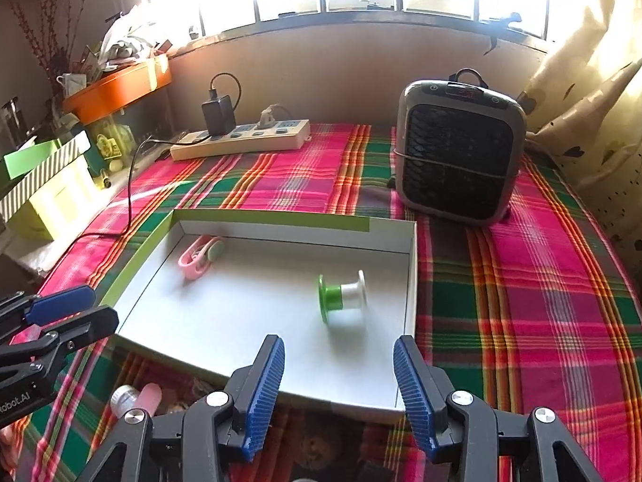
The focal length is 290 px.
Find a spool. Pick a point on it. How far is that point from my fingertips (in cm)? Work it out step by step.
Where the fingertips would meet: pixel (338, 349), depth ≈ 12.9 cm
Spool: pixel (350, 294), depth ≈ 18.9 cm
Forward = object depth - fingertip depth = 18.9 - 12.9 = 6.0 cm
Right of the fingertips ≈ 0.8 cm
Down from the fingertips ≈ -2.0 cm
Distance = √(forward² + right² + down²) = √(6.0² + 0.8² + (-2.0)²) = 6.4 cm
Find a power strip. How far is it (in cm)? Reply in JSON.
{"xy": [290, 134], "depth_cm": 39.6}
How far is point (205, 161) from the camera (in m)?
0.424
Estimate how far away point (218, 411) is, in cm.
7.0
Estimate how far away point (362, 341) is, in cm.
19.2
